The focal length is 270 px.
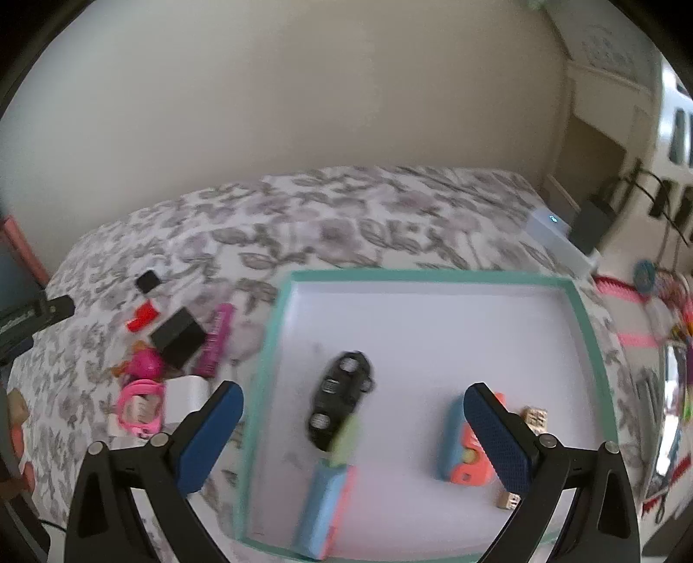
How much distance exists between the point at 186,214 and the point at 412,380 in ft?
1.57

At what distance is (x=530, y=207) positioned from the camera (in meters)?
0.34

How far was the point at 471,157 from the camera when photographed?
16.68 inches

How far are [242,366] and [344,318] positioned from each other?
10.4 cm

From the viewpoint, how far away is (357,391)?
18.5cm

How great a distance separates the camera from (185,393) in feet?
0.61

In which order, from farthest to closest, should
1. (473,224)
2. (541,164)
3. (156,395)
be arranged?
(541,164), (473,224), (156,395)

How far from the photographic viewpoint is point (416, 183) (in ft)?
1.25

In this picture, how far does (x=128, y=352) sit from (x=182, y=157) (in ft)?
1.43

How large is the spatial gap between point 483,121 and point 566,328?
1.312 feet

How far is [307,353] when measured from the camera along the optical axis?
0.23m

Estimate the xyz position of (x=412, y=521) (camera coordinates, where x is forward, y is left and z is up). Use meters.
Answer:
(0.137, -0.043, -0.150)

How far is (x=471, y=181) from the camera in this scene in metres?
0.38

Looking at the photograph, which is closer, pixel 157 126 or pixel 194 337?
pixel 194 337

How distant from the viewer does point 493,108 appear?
13.40 inches

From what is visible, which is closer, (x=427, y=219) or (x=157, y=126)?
(x=427, y=219)

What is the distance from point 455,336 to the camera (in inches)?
8.68

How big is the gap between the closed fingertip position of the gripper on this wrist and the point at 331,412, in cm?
4.9

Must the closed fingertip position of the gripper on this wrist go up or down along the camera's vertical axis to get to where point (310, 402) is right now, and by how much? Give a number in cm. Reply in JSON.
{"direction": "down", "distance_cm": 4.1}

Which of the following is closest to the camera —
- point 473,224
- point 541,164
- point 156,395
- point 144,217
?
point 156,395

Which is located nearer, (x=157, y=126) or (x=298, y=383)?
(x=298, y=383)

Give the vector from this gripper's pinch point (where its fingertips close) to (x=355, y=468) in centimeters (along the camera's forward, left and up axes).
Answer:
(3.6, -0.2, -8.1)

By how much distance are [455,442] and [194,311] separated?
0.951ft

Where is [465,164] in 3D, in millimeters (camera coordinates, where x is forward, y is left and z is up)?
(436, -224, 275)

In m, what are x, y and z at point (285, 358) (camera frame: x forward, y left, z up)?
(0.224, 0.057, -0.047)

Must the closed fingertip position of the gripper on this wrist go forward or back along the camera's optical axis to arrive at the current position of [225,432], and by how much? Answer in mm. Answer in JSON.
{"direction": "back", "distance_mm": 45}

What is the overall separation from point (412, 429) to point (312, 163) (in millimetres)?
474
